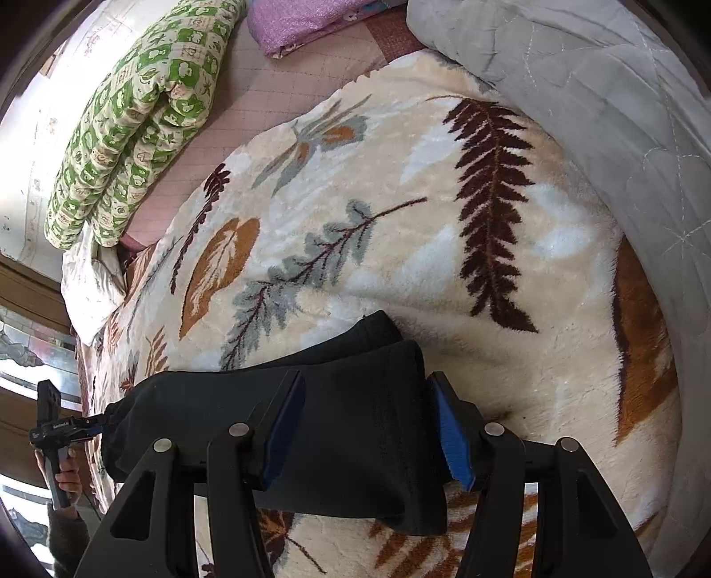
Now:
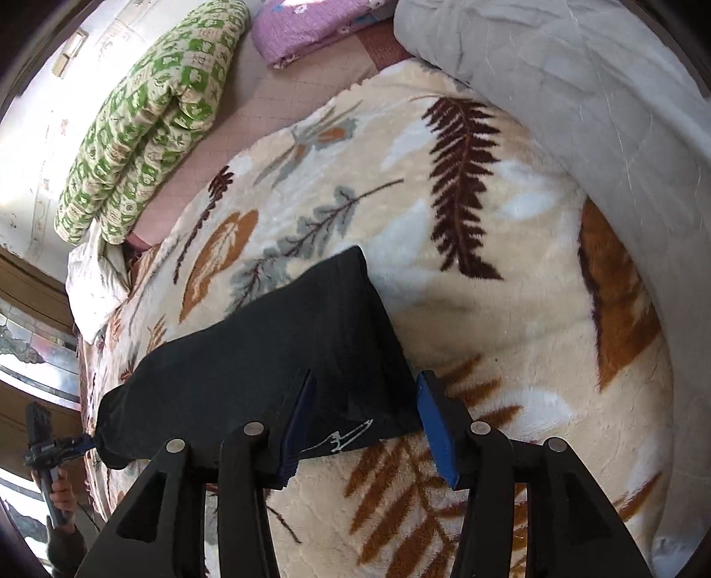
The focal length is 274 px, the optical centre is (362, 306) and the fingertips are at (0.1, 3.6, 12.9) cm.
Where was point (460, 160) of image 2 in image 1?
[490, 180]
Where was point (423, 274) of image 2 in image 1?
[451, 319]
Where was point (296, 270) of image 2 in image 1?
[307, 301]
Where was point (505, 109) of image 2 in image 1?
[538, 121]
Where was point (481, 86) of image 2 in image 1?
[514, 93]
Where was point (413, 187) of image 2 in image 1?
[438, 209]
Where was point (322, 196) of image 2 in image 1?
[332, 210]
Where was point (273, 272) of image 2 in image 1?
[281, 300]
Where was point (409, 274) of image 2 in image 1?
[436, 318]
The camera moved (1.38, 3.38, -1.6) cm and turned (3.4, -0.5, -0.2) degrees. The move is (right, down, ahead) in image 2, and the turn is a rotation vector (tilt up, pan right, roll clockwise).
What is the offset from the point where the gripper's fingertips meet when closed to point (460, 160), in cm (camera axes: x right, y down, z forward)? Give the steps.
Match in image 1: (490, 180)
Lens distortion: too large to triangulate
Estimated depth ≈ 17.3 cm
Right of the camera ≈ 7.2 cm
Down from the camera ≈ -10.8 cm
Offset = (right, down, depth) - fingertips = (7.2, -10.8, 17.3) - (0.1, 3.6, 12.9) = (7.1, -14.4, 4.4) cm
Would closing now pinch that exact spot? no
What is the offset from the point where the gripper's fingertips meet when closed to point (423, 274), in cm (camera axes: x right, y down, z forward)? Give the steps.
Match in image 1: (451, 319)
Lens distortion: small
Without the rotation = (451, 319) rotated by (-3.4, 0.5, 0.2) degrees = (454, 336)
Parallax in y = 336 - 274 = 62 px
Pixels from centre = 336 - 306 = 30 px
Depth = (focal length · move down - pixels from centre · move ahead) / parallax = (274 · 3.38 - 30 · (-1.6)) / 62 = (926.12 - (-48)) / 62 = 974.12 / 62 = 15.7 cm
Right of the camera = (x - centre x) · depth / focal length = (423 - 362) · 15.7 / 274 = 3.5 cm
Down from the camera = (y - centre y) · depth / focal length = (274 - 306) · 15.7 / 274 = -1.8 cm
Offset = (right, down, depth) - fingertips = (3.5, -1.8, 15.7) - (0.1, 3.6, 12.9) = (3.4, -5.4, 2.8) cm
Would closing now pinch that exact spot? no
